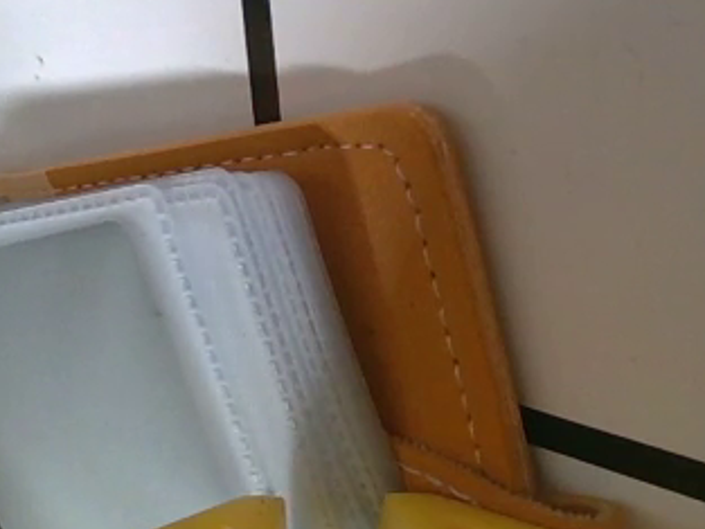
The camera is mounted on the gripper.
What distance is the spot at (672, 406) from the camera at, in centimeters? 7.8 cm
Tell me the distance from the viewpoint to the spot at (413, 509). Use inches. 3.4 in
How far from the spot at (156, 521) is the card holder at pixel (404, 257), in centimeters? 4.9 cm
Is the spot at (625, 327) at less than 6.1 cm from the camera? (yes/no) no
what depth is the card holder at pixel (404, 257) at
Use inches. 3.4 in
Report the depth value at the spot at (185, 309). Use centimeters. 9.1 cm
